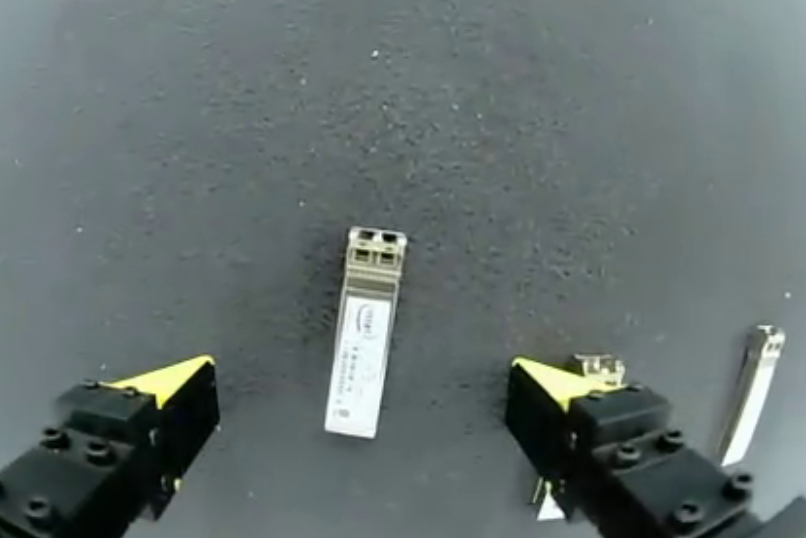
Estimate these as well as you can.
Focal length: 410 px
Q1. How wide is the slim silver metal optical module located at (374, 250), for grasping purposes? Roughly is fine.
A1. About 13 millimeters

